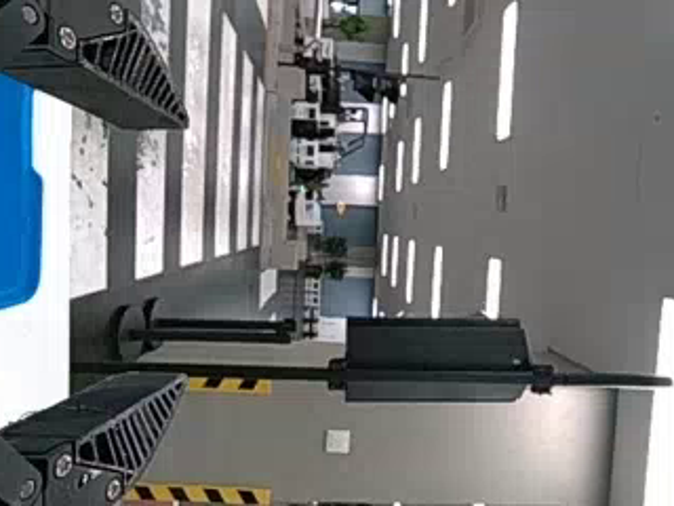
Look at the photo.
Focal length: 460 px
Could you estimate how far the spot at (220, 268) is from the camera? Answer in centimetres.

437.4 centimetres

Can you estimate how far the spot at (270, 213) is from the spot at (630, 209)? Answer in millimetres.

5325 millimetres

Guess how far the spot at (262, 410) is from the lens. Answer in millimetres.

2432 millimetres

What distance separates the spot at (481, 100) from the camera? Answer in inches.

205.6 inches

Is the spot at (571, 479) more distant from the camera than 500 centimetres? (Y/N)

N

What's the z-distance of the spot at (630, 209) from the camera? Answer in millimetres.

2406 millimetres

